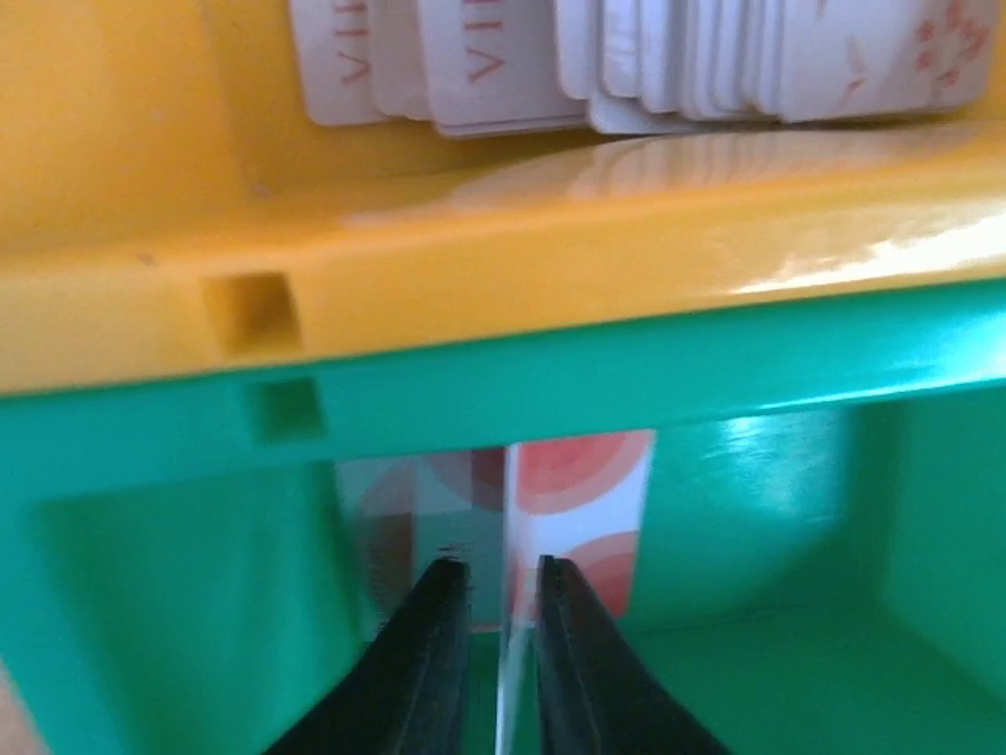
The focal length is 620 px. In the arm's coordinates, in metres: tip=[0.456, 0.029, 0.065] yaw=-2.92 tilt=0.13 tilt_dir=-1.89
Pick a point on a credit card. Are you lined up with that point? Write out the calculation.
Credit card: pixel (579, 500)
Where the gripper would land: (490, 458)
Gap right in the image ≈ 0.020 m
Gap up in the image ≈ -0.012 m
Image right, in the arm's axes = (cos(yaw), sin(yaw)) = (cos(-2.92), sin(-2.92)) = (-0.976, -0.220)
Image up, in the arm's axes = (-sin(yaw), cos(yaw)) = (0.220, -0.976)
Move = gap right × image right + gap up × image up = 0.020 × (-0.976, -0.220) + (-0.012) × (0.220, -0.976) = (-0.022, 0.007) m
New position = tip + move = (0.456, 0.029) + (-0.022, 0.007) = (0.434, 0.036) m
Distance to move = √((-0.022)² + 0.007²) = 0.023 m
Lined up (within 0.02 m)? 0.023 ≥ 0.02, so no
